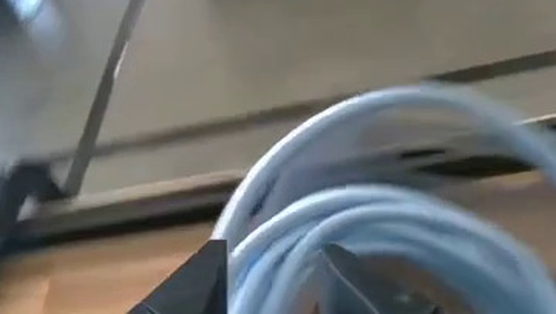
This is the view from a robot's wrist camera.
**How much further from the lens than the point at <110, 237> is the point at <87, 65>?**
1.96m.

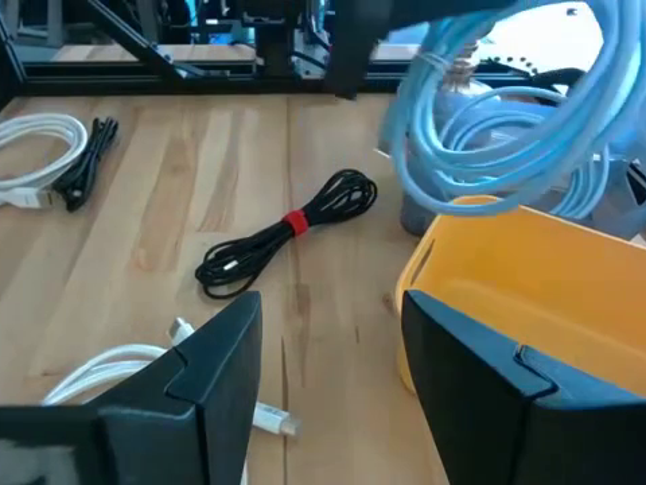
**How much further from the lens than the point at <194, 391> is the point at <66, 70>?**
0.54m.

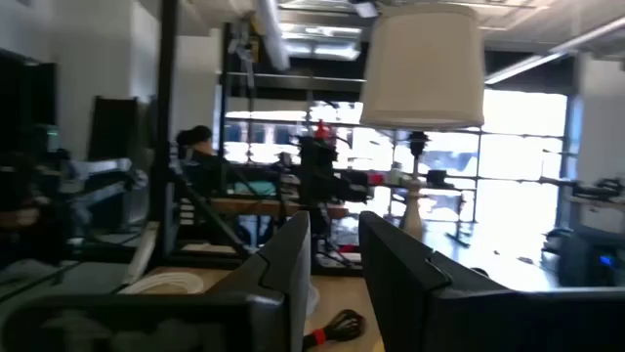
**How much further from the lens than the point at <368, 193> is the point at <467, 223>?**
4.02m.

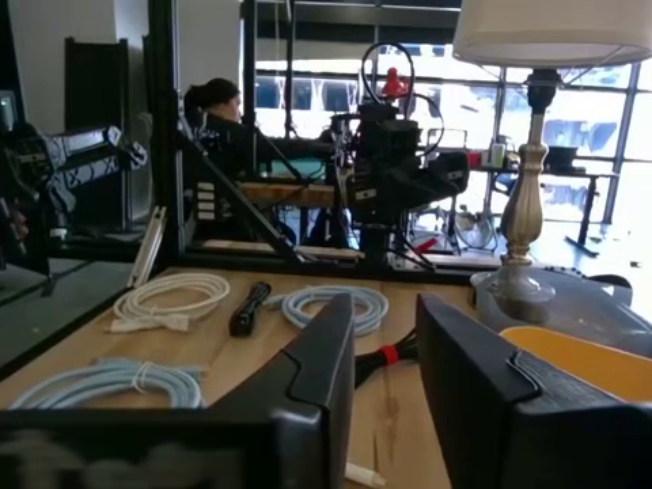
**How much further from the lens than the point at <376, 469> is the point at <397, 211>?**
0.28m.

